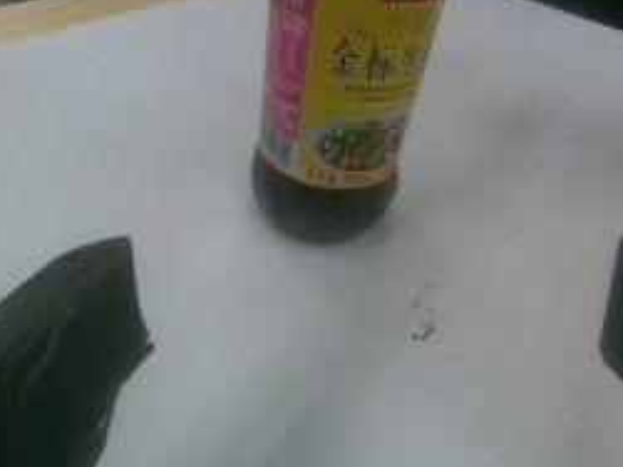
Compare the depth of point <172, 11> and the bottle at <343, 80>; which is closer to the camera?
It's the bottle at <343, 80>.
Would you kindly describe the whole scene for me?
A bottle of dark sauce with a yellow and pink label stands on a pale surface, with its top out of view. Dark gripper fingers show at the left and right edges, and there are some small dark smudges on the surface.
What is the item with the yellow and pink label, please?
A bottle of soy sauce
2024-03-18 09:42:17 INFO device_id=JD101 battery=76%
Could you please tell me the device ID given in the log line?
The device ID in the log line is JD101.
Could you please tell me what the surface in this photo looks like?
It is a flat, whitish surface with a few dark marks on it.
